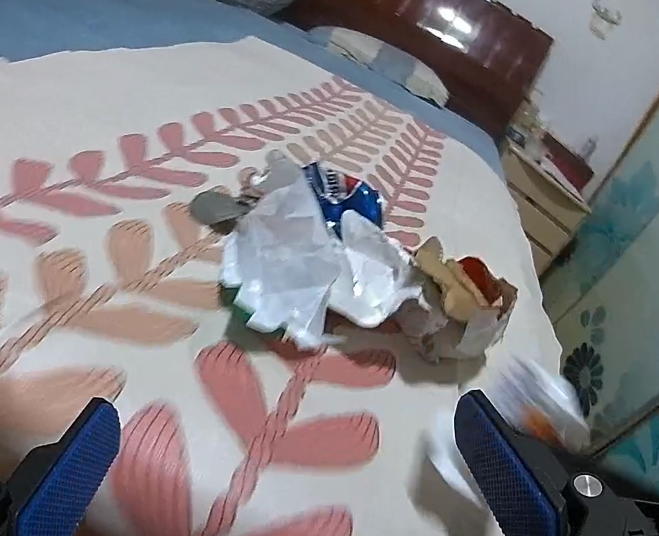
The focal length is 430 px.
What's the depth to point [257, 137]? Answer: 565 mm
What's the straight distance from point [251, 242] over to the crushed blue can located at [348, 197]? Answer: 155 mm
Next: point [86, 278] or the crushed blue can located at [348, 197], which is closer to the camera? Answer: Point [86, 278]
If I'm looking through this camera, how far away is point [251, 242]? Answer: 317 mm
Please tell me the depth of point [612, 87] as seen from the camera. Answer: 1677 mm
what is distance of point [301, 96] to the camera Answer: 848 mm
